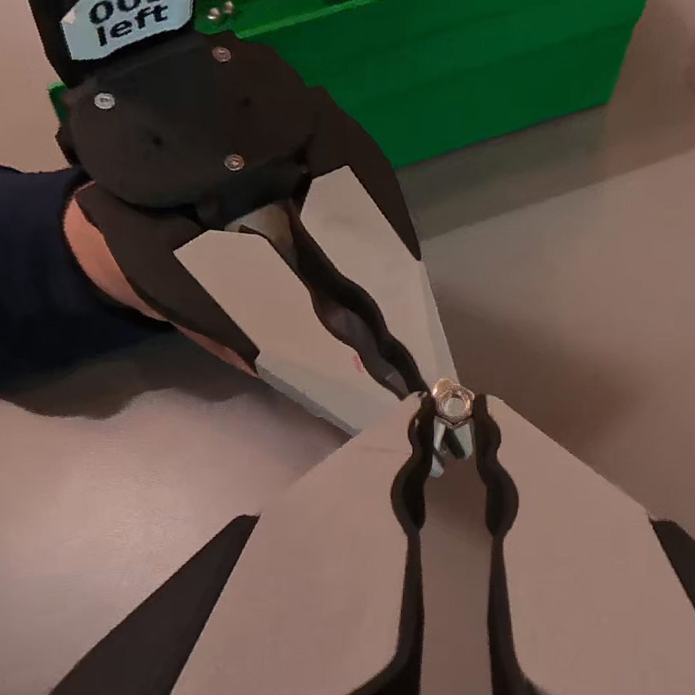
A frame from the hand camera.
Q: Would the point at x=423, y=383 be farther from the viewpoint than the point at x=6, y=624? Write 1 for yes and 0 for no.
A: 0
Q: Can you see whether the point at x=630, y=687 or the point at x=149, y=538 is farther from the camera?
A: The point at x=149, y=538
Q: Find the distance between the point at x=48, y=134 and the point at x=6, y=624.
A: Approximately 29.2 cm
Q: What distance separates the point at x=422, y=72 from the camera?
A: Approximately 32.5 cm
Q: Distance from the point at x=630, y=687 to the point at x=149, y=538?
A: Approximately 26.7 cm
